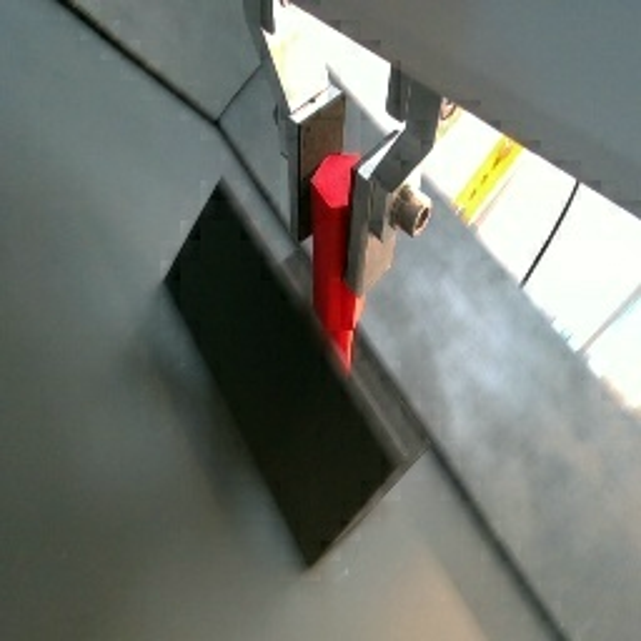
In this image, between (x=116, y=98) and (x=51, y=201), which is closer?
(x=51, y=201)

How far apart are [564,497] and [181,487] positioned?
13.54 inches

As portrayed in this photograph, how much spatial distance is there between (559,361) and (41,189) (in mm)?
440

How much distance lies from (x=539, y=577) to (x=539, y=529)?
2.9 cm

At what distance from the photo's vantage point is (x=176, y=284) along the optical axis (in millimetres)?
184

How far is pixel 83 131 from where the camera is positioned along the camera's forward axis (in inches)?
8.74

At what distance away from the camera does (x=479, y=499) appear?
1.080 ft

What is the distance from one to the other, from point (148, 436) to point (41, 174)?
109mm

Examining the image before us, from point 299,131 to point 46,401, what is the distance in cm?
9.6

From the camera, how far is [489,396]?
370 millimetres

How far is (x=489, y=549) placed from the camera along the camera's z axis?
1.000 ft

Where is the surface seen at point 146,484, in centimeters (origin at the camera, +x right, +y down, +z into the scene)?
(-4.9, 3.6, 11.5)

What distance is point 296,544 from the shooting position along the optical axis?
146 mm

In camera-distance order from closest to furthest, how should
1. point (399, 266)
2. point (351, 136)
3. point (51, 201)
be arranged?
1. point (51, 201)
2. point (399, 266)
3. point (351, 136)

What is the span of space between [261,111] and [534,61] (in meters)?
0.504

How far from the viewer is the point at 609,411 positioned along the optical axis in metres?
0.377

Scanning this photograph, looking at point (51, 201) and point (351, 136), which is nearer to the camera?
point (51, 201)

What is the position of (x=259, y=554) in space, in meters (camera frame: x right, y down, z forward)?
(-0.018, 0.058, 0.131)

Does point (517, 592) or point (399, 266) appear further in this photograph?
point (399, 266)

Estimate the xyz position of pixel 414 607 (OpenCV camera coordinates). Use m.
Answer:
(0.047, 0.098, 0.179)

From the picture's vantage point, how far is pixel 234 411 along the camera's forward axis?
0.537ft

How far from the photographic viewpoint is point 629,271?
485 millimetres

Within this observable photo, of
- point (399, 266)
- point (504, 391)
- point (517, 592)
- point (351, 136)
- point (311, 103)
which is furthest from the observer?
point (351, 136)
